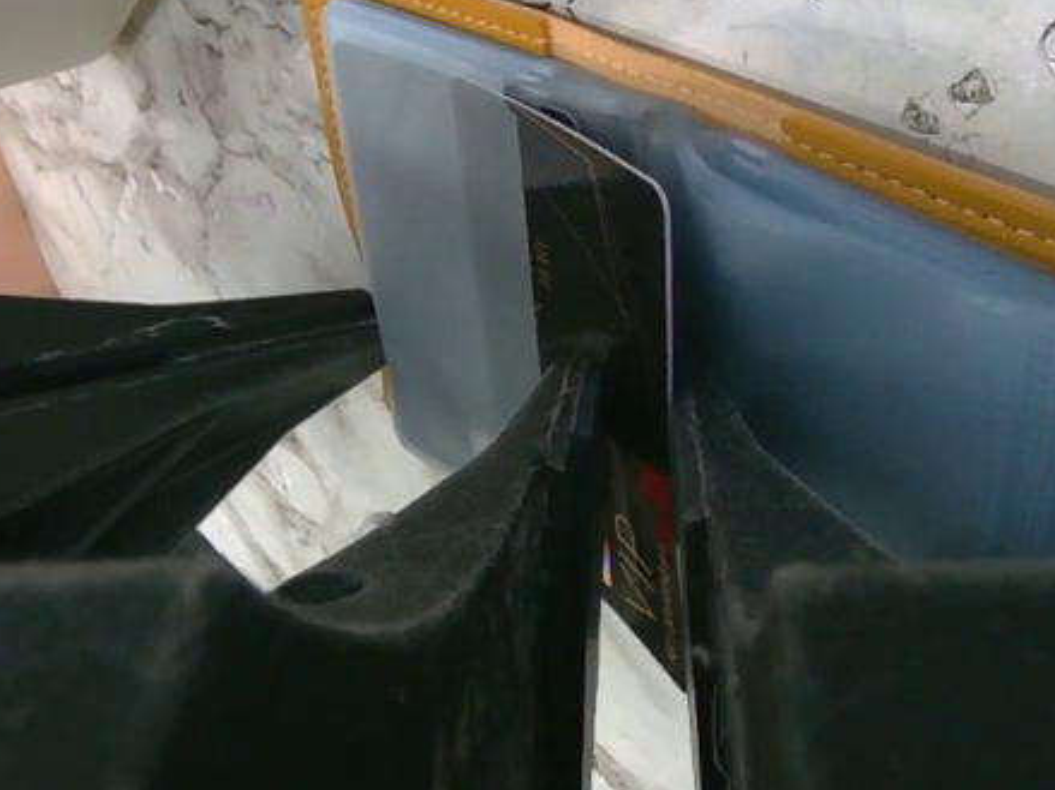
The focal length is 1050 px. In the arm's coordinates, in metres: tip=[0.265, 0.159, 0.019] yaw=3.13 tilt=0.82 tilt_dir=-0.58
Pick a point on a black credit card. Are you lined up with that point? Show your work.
Black credit card: pixel (604, 243)
Spot straight below the gripper: (692, 349)
Offset right in the image ≈ -0.003 m
Offset up in the image ≈ 0.022 m
Image right, in the arm's axes = (cos(yaw), sin(yaw)) = (cos(3.13), sin(3.13)) = (-1.000, 0.012)
Image up, in the arm's axes = (-sin(yaw), cos(yaw)) = (-0.012, -1.000)
Move = offset right × image right + offset up × image up = -0.003 × (-1.000, 0.012) + 0.022 × (-0.012, -1.000) = (0.003, -0.022) m
New position = tip + move = (0.265, 0.159) + (0.003, -0.022) = (0.268, 0.137) m
Distance to move = √(0.003² + (-0.022)²) = 0.022 m
Lined up (within 0.02 m)? 0.022 ≥ 0.02, so no
